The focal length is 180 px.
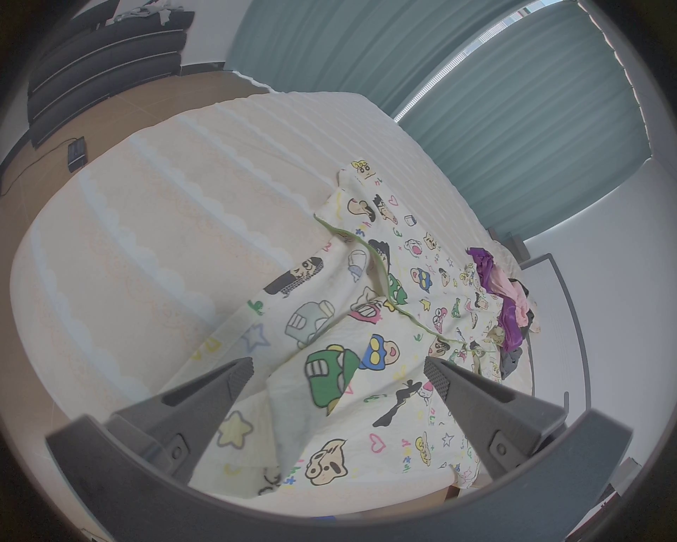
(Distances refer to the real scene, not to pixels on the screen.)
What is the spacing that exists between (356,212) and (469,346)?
0.33 meters

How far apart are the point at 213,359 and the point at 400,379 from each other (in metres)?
0.18

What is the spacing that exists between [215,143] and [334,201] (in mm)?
175

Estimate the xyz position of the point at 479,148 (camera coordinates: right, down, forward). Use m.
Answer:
(1.110, -0.961, 1.033)

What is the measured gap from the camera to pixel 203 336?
107 millimetres

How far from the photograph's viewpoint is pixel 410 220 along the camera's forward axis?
0.34 m

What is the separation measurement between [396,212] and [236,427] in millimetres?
369

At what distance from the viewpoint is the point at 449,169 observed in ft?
4.15

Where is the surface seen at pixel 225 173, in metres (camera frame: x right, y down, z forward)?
(-0.124, -0.108, 0.168)

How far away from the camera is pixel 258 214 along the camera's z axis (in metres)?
0.17

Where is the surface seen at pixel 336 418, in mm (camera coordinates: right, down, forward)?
(-1, 118, 123)

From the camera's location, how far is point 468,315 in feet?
1.01

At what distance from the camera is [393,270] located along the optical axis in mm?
251

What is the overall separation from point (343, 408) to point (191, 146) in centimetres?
31.6

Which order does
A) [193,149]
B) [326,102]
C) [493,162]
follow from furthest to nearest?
[493,162] → [326,102] → [193,149]

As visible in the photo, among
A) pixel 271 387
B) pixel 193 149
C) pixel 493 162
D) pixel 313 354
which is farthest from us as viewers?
pixel 493 162

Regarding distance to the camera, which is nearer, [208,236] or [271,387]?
[271,387]

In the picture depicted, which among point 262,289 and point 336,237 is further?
point 336,237

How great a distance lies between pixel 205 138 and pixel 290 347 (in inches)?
10.42

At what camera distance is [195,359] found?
0.10m

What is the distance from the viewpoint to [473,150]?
106.9 centimetres

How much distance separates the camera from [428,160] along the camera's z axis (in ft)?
2.83

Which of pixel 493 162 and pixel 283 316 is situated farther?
pixel 493 162
